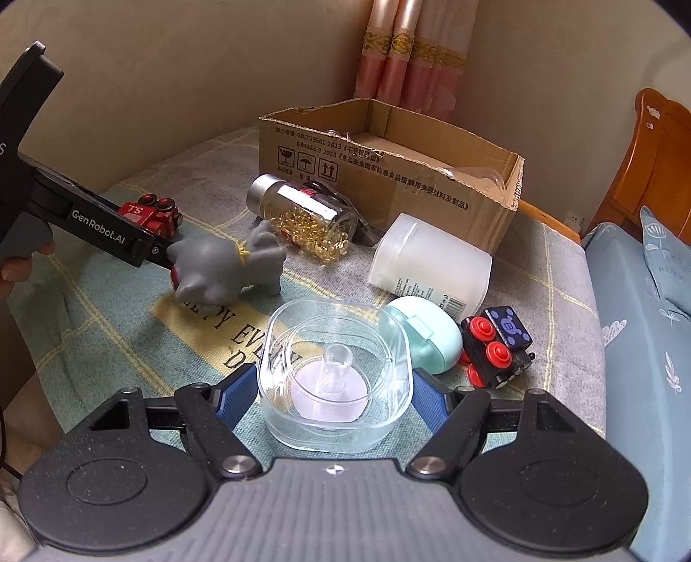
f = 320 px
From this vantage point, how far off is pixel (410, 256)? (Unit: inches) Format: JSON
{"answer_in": 8.6}

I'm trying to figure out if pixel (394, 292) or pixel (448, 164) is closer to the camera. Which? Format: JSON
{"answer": "pixel (394, 292)"}

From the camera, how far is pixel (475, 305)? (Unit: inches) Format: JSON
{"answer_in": 8.2}

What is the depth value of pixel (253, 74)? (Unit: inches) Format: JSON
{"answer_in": 17.0}

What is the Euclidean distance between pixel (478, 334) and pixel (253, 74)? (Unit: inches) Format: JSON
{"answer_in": 20.2}

